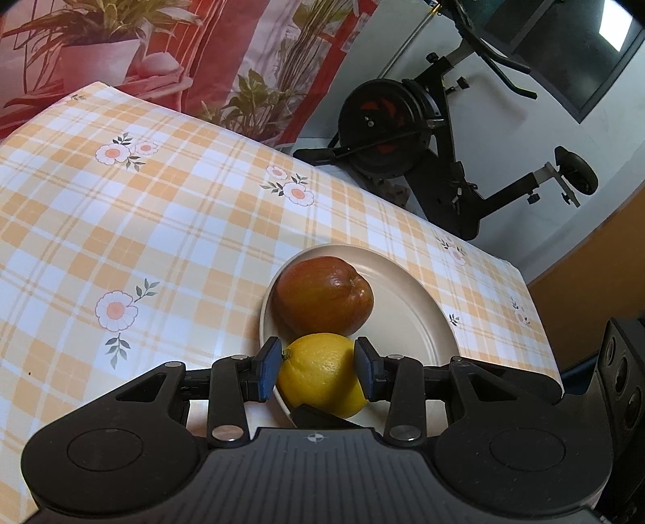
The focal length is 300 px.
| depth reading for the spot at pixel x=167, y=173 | 26.1 centimeters |
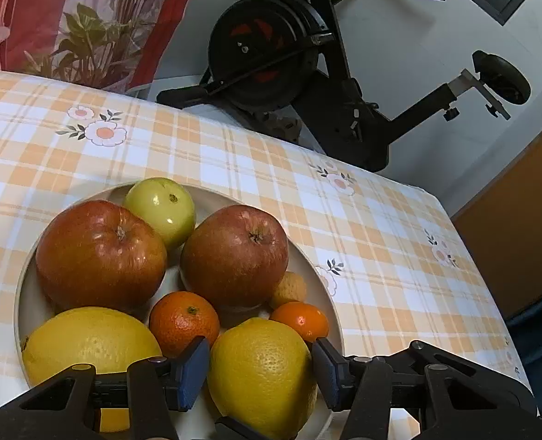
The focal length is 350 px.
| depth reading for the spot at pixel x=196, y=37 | 131.0 centimeters |
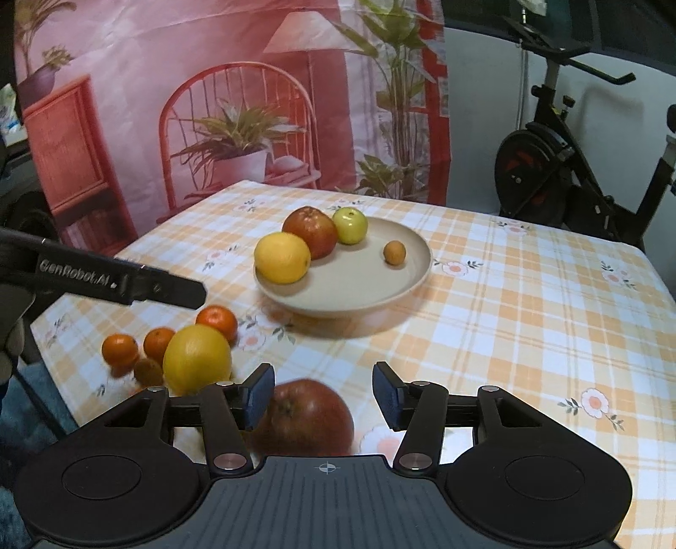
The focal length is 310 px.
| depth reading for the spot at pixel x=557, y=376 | 20.5 centimeters |
